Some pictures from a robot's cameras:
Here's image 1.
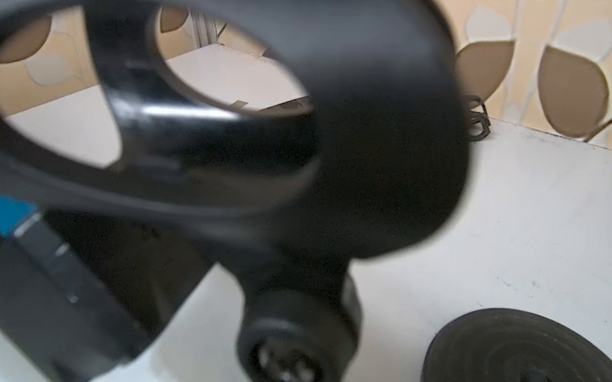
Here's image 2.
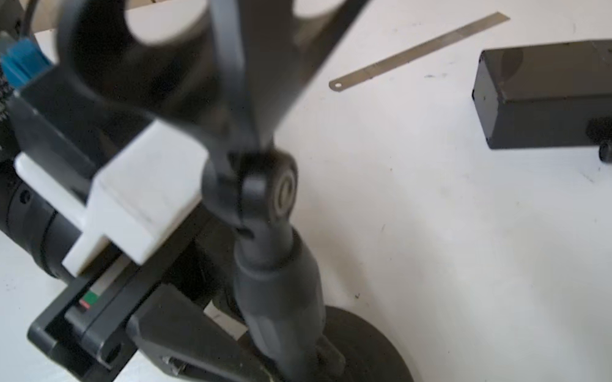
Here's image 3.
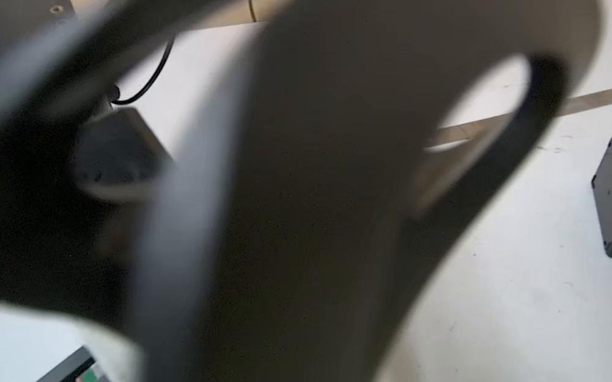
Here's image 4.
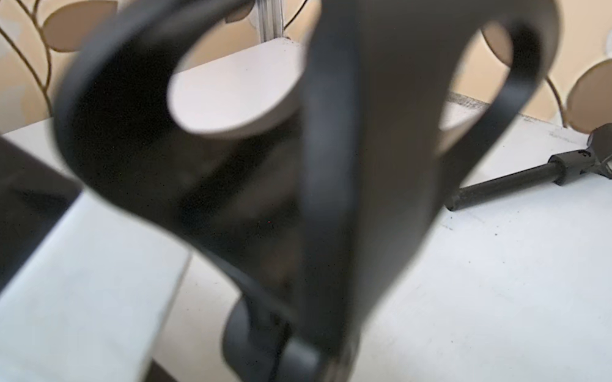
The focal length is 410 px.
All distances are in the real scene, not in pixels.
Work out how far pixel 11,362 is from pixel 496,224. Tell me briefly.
roughly 36.0 centimetres

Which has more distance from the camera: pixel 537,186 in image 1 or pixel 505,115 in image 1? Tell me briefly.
That's pixel 505,115 in image 1.

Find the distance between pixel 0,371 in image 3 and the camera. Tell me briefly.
25.2 centimetres or so.

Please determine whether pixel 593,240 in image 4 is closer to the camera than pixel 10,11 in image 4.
Yes.

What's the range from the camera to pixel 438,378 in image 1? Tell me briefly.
22.9 centimetres, roughly.

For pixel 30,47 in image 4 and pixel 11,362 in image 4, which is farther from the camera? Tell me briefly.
Pixel 30,47 in image 4.

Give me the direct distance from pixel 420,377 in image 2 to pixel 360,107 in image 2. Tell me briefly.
Close to 22.7 centimetres.

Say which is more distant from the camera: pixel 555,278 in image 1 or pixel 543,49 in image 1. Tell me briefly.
Pixel 543,49 in image 1 is the more distant one.

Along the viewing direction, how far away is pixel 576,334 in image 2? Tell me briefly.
Its depth is about 23.5 centimetres.

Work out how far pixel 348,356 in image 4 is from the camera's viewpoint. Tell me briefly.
Its depth is about 6.6 centimetres.

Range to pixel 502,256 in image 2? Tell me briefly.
It's 27.1 centimetres away.

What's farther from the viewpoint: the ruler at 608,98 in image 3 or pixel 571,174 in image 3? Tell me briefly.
The ruler at 608,98 in image 3 sits farther back.

